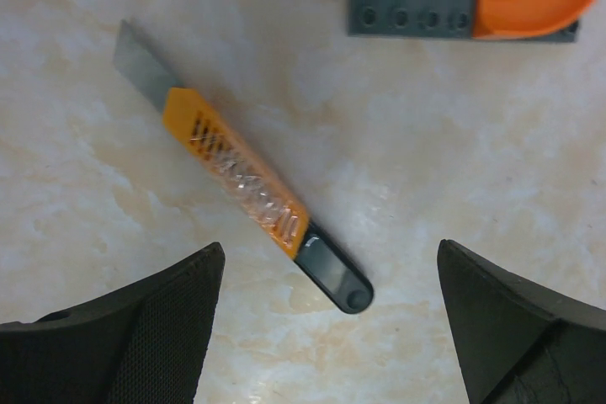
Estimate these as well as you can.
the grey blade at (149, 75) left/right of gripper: left
